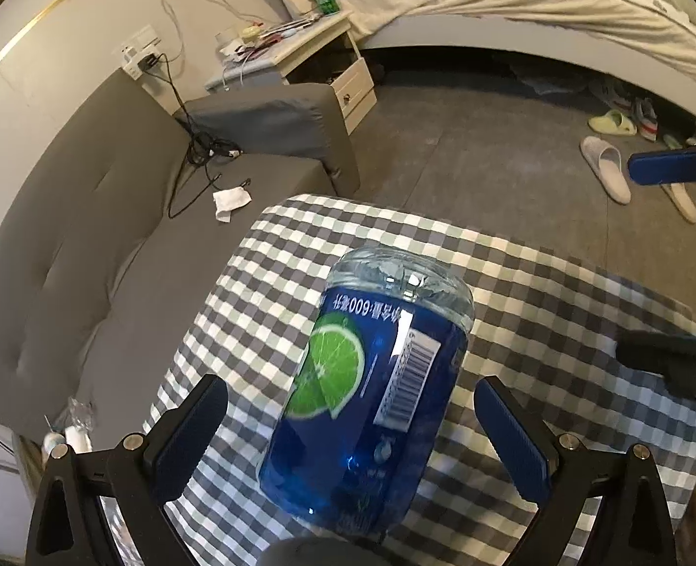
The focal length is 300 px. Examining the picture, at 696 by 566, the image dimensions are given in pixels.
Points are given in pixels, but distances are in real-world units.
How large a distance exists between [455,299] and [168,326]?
602mm

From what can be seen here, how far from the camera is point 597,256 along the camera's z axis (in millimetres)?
604

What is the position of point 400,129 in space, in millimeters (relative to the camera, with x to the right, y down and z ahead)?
(198, -583, 1033)

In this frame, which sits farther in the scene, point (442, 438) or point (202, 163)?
point (202, 163)

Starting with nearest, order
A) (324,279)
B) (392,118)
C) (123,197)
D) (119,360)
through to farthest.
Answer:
1. (324,279)
2. (119,360)
3. (123,197)
4. (392,118)

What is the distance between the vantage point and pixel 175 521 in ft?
0.493

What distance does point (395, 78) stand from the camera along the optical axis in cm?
125.9

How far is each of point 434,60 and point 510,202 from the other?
3.669 ft

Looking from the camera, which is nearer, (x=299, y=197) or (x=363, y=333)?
(x=363, y=333)

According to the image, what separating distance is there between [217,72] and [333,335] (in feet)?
3.951

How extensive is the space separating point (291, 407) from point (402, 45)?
1.318m

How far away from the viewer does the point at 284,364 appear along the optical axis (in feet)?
0.602

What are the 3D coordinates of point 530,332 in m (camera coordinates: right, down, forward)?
(0.098, 0.026, 0.141)

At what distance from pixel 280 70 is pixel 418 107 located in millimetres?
614

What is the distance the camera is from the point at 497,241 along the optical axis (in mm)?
172

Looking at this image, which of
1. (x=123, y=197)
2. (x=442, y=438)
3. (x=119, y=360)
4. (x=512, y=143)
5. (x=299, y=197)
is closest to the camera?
(x=442, y=438)

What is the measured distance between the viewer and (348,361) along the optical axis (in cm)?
10.2

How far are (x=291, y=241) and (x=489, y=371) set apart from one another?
16.6 centimetres

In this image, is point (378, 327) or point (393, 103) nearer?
point (378, 327)

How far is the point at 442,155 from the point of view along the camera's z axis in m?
0.911

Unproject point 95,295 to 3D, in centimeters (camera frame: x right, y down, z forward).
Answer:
(-73.0, 2.8, 64.9)

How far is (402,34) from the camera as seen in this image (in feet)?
2.869

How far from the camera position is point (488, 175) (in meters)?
0.820
